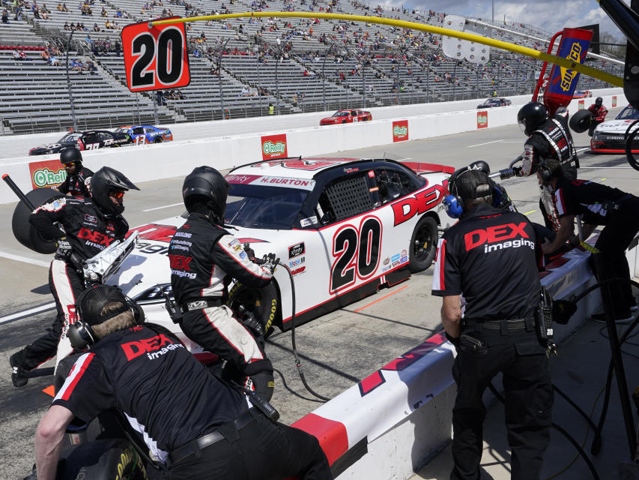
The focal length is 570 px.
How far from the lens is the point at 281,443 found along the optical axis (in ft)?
7.86

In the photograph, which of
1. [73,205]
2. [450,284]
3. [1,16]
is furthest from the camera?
[1,16]

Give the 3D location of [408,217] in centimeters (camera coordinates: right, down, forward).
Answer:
(109, -28, 700)

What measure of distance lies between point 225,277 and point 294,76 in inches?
1616

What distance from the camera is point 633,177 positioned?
45.5 feet

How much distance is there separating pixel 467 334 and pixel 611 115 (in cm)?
3980

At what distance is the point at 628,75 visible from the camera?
106 inches

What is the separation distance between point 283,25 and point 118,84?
74.3ft

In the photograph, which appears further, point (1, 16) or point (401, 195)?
point (1, 16)

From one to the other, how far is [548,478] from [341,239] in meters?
3.21

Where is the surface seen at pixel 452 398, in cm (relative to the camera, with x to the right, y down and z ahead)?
(84, 100, 361)

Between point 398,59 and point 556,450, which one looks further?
point 398,59

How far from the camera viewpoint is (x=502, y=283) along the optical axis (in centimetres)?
293

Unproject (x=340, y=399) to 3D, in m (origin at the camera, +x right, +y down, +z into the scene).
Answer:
(0.11, 0.84, 3.04)

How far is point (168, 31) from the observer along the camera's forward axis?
28.5 ft

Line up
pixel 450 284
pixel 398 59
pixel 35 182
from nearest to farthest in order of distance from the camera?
pixel 450 284, pixel 35 182, pixel 398 59

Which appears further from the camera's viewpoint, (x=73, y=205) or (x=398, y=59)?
(x=398, y=59)

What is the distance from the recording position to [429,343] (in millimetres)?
3722

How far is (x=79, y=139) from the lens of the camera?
2279 cm

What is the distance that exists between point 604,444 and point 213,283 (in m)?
2.67

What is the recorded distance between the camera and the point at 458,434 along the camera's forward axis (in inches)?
120

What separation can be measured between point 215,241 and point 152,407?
148cm

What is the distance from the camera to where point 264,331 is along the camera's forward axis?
508cm
